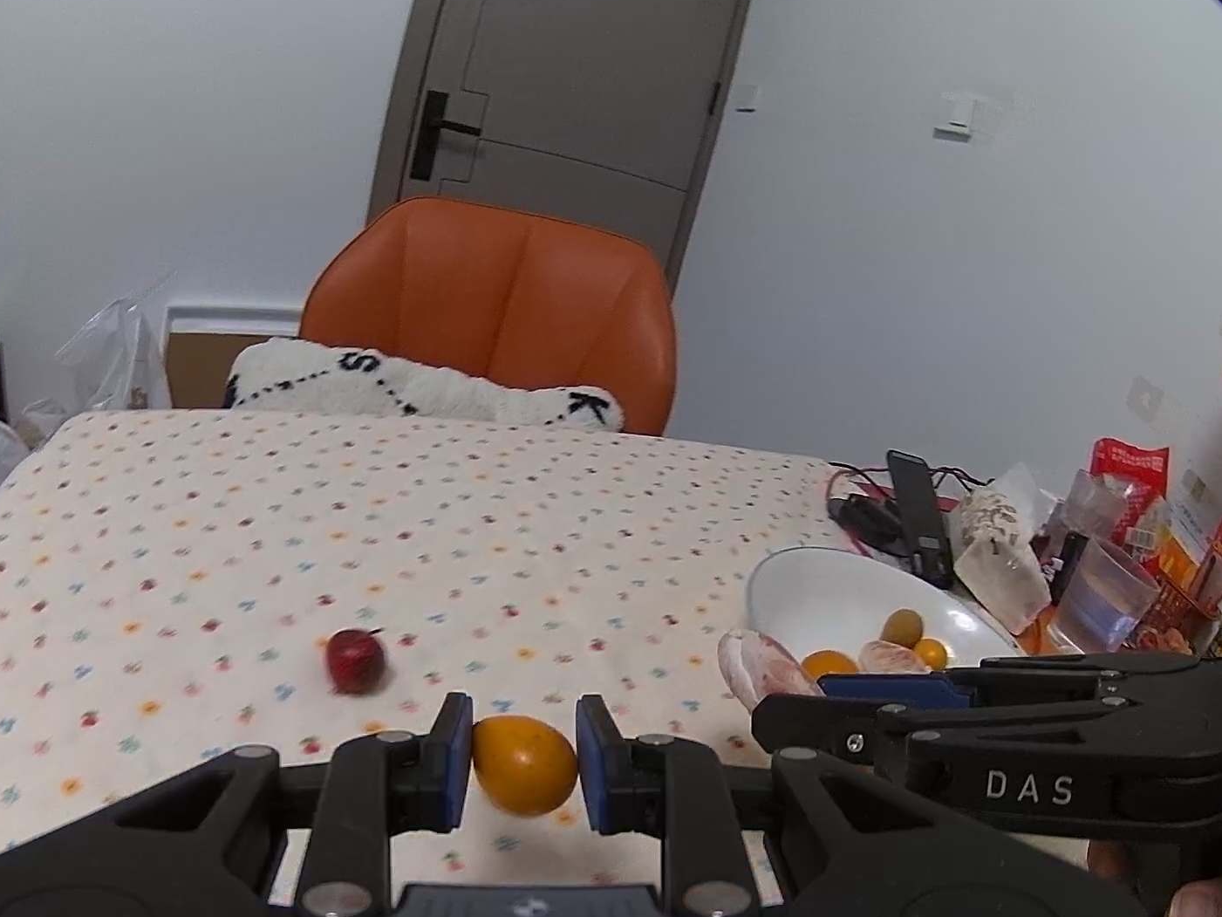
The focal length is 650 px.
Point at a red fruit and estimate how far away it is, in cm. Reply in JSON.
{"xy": [354, 660], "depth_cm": 24.4}
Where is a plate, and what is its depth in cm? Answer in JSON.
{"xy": [815, 585], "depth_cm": 35.2}
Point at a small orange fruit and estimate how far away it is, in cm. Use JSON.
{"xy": [524, 763], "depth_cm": 13.9}
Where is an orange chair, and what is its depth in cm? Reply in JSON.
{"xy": [501, 314], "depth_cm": 81.6}
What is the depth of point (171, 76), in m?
1.049
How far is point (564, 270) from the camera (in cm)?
78.2
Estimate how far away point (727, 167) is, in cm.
147.8
